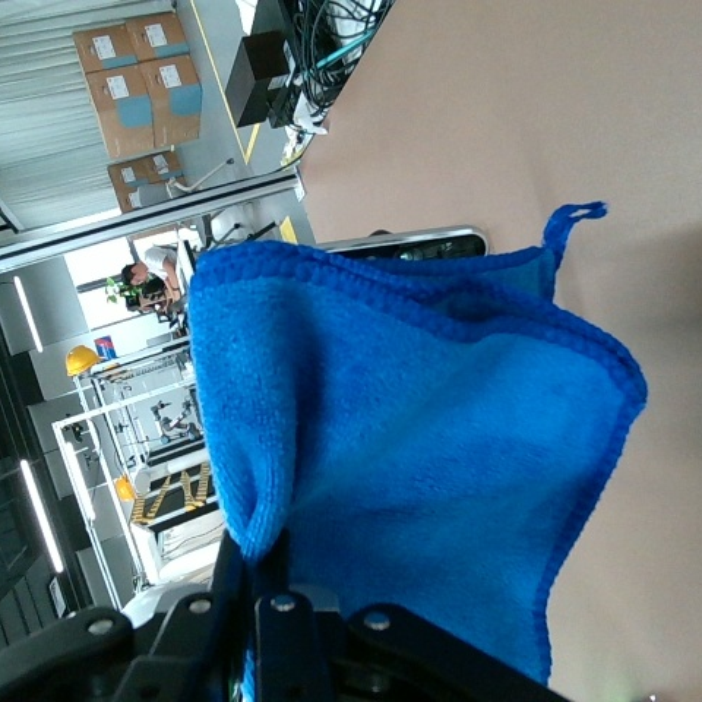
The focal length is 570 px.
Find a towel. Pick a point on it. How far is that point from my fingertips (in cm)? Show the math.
Where the fingertips would meet: at (256, 559), depth ≈ 16.4 cm
Towel: at (414, 416), depth ≈ 15.6 cm
Ahead = object depth - fingertip depth = 15.6 - 16.4 = -0.8 cm
Right of the fingertips ≈ 4.4 cm
Down from the fingertips ≈ -4.2 cm
Distance = √(ahead² + right² + down²) = √((-0.8)² + 4.4² + (-4.2)²) = 6.1 cm
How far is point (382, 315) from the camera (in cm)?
14.5
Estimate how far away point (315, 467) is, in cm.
15.3
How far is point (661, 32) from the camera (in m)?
0.421
